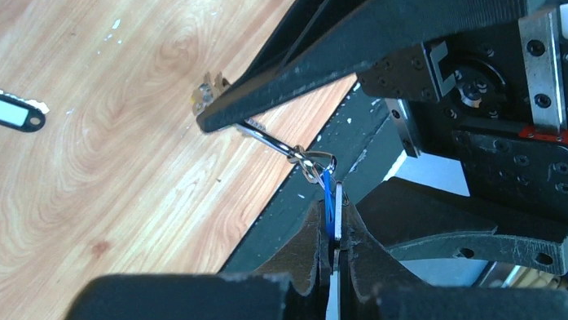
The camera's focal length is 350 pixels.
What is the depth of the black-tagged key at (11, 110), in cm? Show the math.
Physical size ≈ 2.4 cm
Edges: (4, 126), (17, 97)
Apparent size = sqrt((17 - 4)^2 + (126 - 97)^2) = 32 px
Distance = focal length * physical size / apparent size = 350 * 2.4 / 32 = 26.2 cm
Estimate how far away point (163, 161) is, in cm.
32.9
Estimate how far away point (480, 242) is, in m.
0.154
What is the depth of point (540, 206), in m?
0.145
